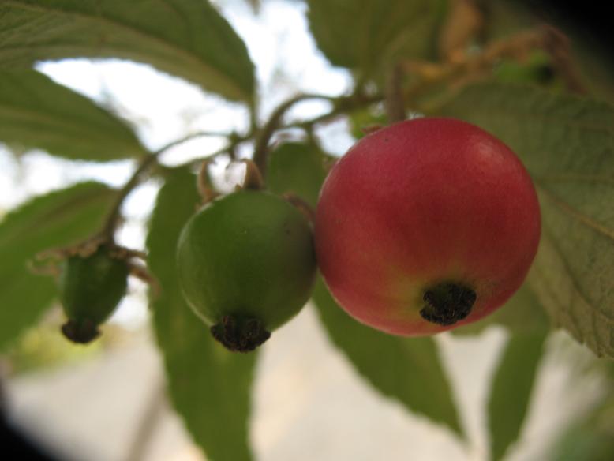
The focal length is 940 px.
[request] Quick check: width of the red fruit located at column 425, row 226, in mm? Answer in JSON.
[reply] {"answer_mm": 12}
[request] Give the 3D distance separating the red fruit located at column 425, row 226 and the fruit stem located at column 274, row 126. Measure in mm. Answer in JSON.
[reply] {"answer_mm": 18}
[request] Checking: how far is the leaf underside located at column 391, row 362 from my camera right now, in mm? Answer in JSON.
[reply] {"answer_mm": 85}
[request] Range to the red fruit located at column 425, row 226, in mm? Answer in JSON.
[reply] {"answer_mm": 49}
